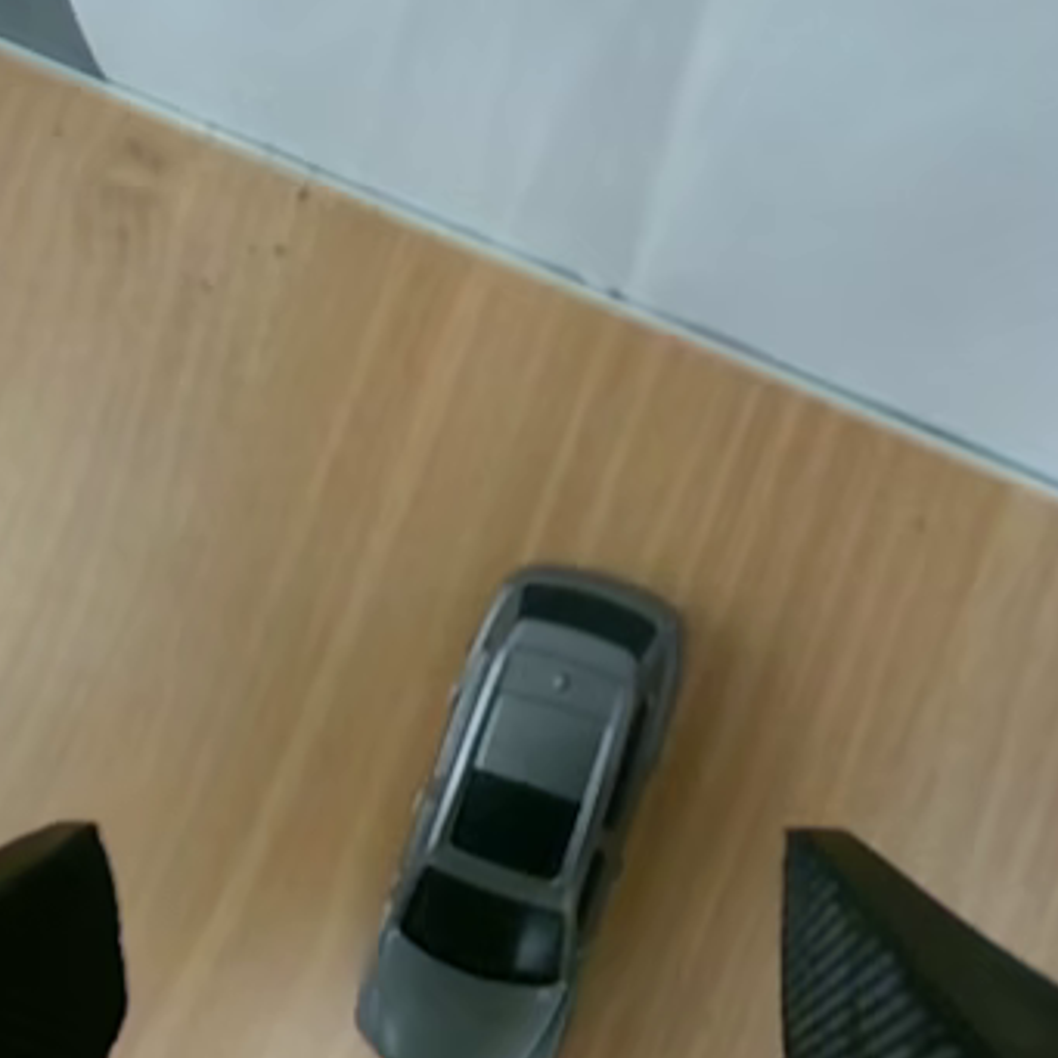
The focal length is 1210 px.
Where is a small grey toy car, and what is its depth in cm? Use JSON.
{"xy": [513, 829], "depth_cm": 14.0}
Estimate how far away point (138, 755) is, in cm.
16.2
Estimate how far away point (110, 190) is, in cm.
16.9
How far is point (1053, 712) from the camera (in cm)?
16.4
